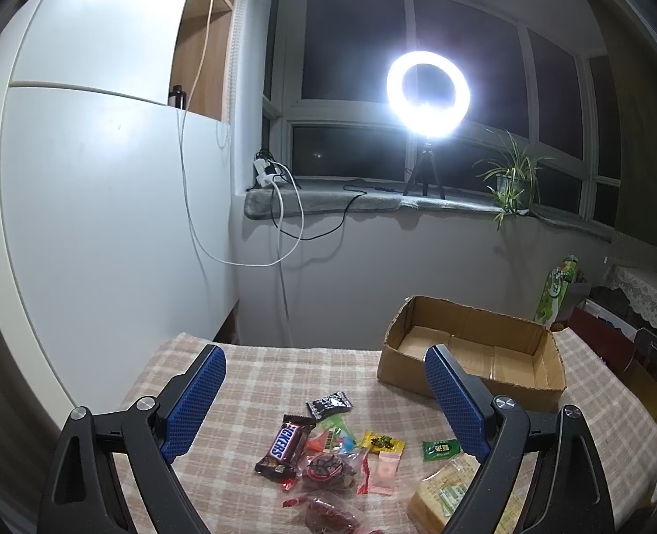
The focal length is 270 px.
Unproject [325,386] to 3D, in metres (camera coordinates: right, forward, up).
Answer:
(-0.003, 0.319, -0.152)

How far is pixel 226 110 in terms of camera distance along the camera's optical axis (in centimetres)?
59.5

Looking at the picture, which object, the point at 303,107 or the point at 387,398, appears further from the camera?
the point at 303,107

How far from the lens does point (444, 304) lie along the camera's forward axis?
0.415m

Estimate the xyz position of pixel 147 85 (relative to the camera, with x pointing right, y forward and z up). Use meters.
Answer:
(-0.267, 0.263, 0.272)

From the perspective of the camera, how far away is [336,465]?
188 millimetres

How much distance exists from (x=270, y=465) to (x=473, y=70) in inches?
75.35

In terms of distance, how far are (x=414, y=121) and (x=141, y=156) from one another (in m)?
0.697

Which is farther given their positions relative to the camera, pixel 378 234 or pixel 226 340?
pixel 226 340

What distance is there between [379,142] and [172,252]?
1265 mm

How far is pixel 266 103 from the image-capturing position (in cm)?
93.6

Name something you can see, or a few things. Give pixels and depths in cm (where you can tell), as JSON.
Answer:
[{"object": "green packet", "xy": [440, 448], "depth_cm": 22.0}, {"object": "yellow packet", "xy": [384, 441], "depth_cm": 23.2}, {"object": "black packet", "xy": [330, 404], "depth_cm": 28.2}, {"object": "biscuit pack", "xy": [447, 493]}, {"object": "empty cardboard box", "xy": [475, 349], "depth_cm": 37.9}, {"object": "white cabinet", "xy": [89, 223]}]

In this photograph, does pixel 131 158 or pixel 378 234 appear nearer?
pixel 131 158

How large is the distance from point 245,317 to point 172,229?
1.543 feet

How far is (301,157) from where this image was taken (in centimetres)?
138.2

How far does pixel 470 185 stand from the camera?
1391 mm

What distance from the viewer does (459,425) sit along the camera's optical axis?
2.76 inches

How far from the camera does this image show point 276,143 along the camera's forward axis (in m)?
1.277
